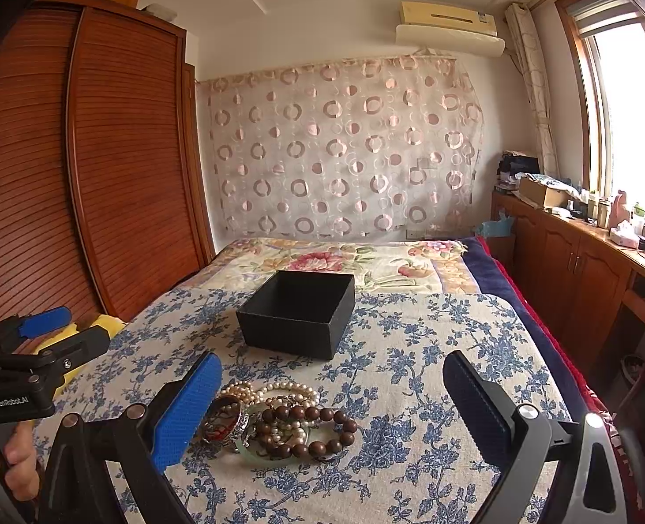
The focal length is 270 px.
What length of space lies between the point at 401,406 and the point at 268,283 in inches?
10.15

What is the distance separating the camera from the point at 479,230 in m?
1.637

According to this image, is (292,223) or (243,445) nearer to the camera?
(243,445)

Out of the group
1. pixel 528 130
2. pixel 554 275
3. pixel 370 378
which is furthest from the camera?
pixel 528 130

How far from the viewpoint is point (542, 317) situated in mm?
1190

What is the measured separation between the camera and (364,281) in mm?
1116

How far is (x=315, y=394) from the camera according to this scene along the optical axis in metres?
0.261

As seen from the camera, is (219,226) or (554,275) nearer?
(554,275)

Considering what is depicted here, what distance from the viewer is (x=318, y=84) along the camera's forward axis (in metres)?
1.803

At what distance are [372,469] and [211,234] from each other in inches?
98.48

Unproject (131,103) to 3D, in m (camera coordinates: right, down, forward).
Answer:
(-0.821, -0.692, 0.800)

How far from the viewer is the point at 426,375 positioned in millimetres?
271

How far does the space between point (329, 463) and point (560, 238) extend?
61.78 inches

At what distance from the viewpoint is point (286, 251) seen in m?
1.490

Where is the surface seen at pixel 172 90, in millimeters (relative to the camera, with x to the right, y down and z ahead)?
(-779, -898, 1036)

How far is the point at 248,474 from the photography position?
0.584ft

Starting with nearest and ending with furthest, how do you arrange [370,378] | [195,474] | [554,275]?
1. [195,474]
2. [370,378]
3. [554,275]

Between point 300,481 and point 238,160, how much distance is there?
7.646 ft

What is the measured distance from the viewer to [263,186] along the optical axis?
2.191m

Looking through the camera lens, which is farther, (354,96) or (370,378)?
(354,96)

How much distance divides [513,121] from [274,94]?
197.4 centimetres

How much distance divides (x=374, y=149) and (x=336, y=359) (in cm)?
194.5

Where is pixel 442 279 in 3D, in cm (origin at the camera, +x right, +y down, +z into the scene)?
(49.8, 7.0, 104.9)
